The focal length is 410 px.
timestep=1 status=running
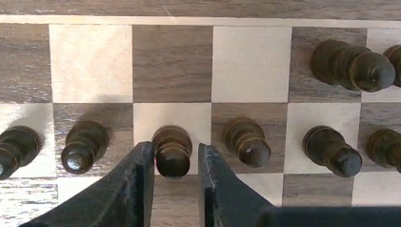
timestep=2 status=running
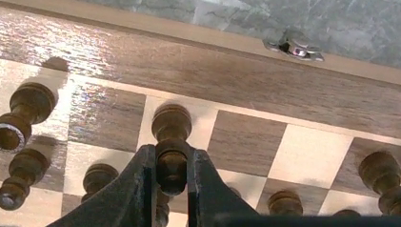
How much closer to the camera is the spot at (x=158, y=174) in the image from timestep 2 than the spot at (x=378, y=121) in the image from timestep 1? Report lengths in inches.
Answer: 1.2 inches.
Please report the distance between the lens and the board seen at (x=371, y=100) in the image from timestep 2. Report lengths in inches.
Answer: Approximately 6.9 inches.
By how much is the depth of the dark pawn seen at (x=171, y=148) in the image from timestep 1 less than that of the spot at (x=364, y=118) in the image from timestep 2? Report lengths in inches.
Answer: 1.1 inches.
